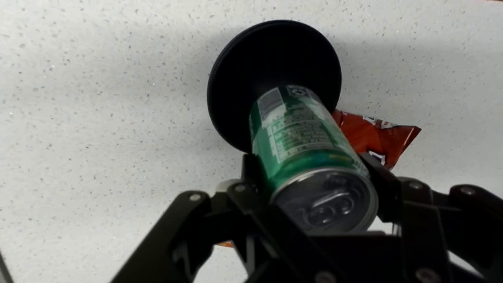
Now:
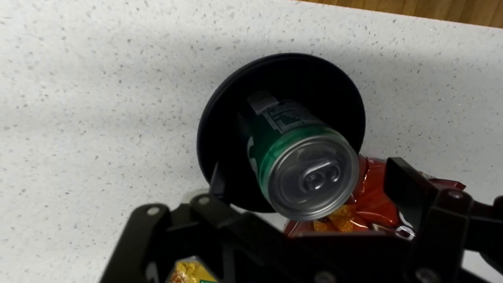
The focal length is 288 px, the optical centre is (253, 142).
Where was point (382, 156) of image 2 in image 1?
[355, 111]
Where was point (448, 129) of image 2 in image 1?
[412, 86]
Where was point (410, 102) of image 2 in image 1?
[378, 62]
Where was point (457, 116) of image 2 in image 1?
[419, 74]
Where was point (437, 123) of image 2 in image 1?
[402, 81]
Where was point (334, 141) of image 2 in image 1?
moved
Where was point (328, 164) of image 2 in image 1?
moved
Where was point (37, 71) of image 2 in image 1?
[59, 38]
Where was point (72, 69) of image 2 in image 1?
[89, 36]
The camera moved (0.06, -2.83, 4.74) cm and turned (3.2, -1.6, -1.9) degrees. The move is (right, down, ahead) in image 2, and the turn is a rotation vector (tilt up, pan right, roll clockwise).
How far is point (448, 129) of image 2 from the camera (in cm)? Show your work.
In image 1: (412, 86)
Lens distortion: small
With the camera's turn undone = (412, 86) rotated by (-3.2, 1.6, 1.9) degrees = (423, 107)
Shift in x = 423 - 448 = -25 px
Pixels from centre = 423 - 253 = 170 px
Depth = (focal length × move right - pixels from centre × move ahead) / shift = (288 × 0.06 - 170 × 4.74) / (-25) = (17.28 - 805.8) / (-25) = -788.52 / (-25) = 31.5 cm
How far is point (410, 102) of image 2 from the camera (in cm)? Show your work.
In image 1: (378, 62)
Lens distortion: small
With the camera's turn undone = (378, 62) rotated by (-3.2, 1.6, 1.9) degrees = (388, 82)
Shift in x = 388 - 410 = -22 px
Pixels from centre = 388 - 253 = 135 px
Depth = (focal length × move right - pixels from centre × move ahead) / shift = (288 × 0.06 - 135 × 4.74) / (-22) = (17.28 - 639.9) / (-22) = -622.62 / (-22) = 28.3 cm
